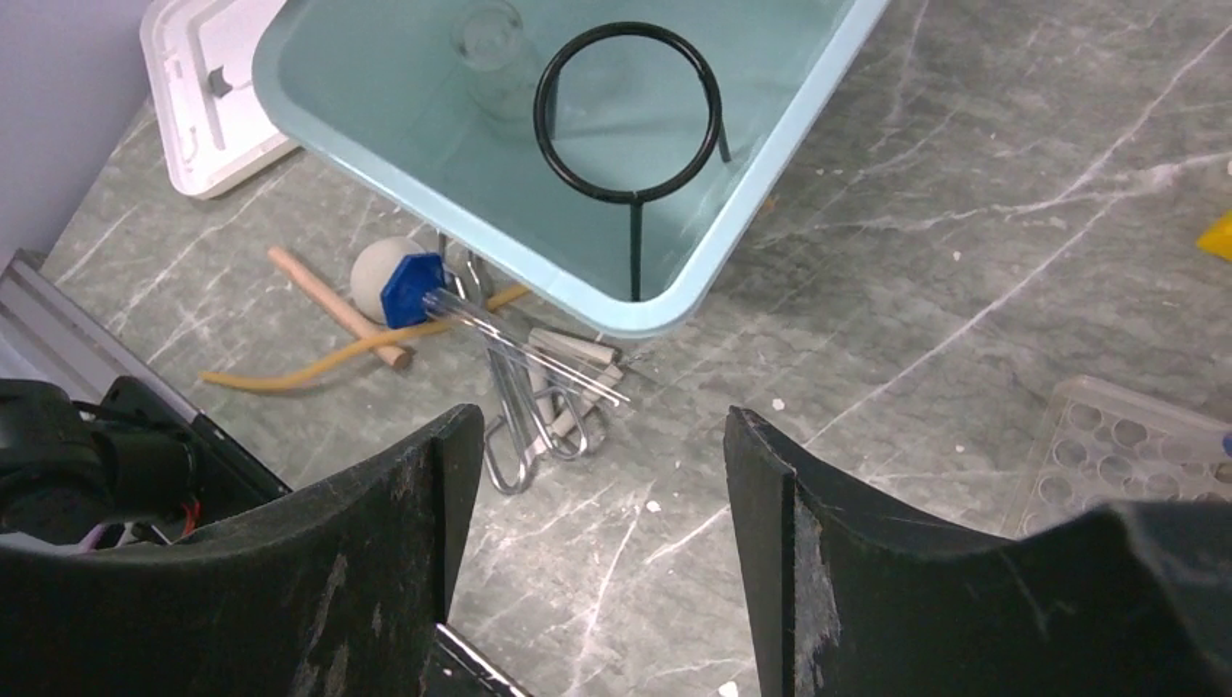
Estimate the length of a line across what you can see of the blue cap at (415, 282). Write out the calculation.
Real size ~ 5.4 cm
Edges: (393, 327), (430, 253)
Size in pixels = sqrt((430 - 393)**2 + (327 - 253)**2) = 83 px
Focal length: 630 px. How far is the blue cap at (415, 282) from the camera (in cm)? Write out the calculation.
Distance = focal length * real size / size in pixels = 630 * 5.4 / 83 = 41.0 cm
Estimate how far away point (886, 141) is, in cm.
37.9
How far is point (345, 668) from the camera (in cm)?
7.9
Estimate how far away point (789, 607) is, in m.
0.090
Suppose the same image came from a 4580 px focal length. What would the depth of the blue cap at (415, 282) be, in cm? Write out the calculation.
Distance = focal length * real size / size in pixels = 4580 * 5.4 / 83 = 298.0 cm
